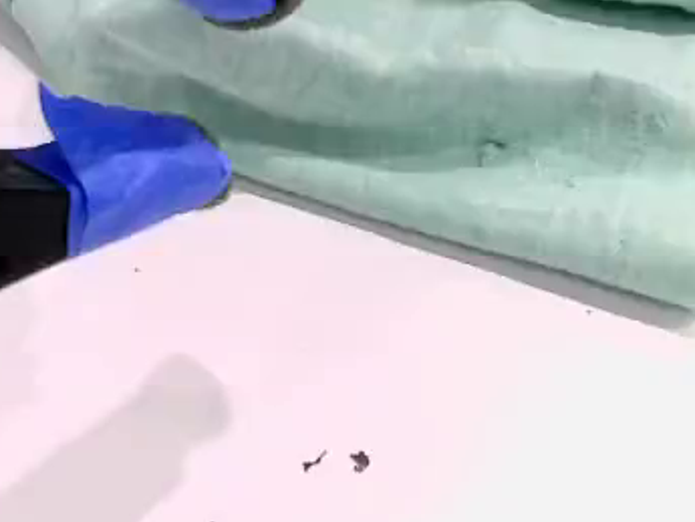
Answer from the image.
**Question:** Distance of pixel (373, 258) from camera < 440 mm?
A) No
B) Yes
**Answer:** B)

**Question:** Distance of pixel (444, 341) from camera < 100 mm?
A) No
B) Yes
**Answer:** A)

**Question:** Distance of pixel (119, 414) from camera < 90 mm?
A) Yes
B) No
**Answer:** B)

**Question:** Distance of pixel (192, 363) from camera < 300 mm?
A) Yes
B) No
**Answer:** A)

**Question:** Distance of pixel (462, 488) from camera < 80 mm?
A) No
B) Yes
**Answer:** A)

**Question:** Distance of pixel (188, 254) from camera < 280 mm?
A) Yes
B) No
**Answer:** A)

